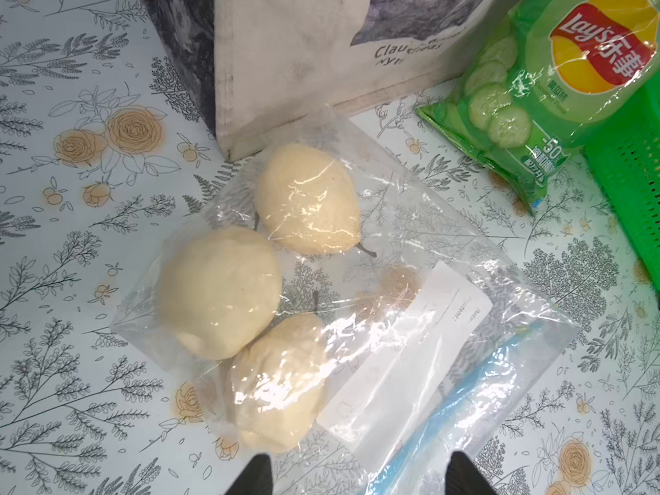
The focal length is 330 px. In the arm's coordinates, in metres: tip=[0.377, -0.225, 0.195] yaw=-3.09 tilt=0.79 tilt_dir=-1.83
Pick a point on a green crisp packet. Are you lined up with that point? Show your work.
Green crisp packet: at (580, 44)
Where the gripper would land, going straight down: (294, 419)
Offset right in the picture ≈ 0.216 m
Offset up in the picture ≈ 0.277 m
Picture right, in the arm's axes = (cos(yaw), sin(yaw)) = (cos(-3.09), sin(-3.09)) = (-0.999, -0.052)
Picture up, in the arm's axes = (-sin(yaw), cos(yaw)) = (0.052, -0.999)
Move = offset right * picture right + offset up * picture up = 0.216 * (-0.999, -0.052) + 0.277 * (0.052, -0.999) = (-0.201, -0.288) m
Target = tip + move = (0.377, -0.225) + (-0.201, -0.288) = (0.176, -0.513) m
Length of the move = sqrt((-0.201)^2 + (-0.288)^2) = 0.351 m
Lined up (within 0.02 m)? 0.351 >= 0.02, so no
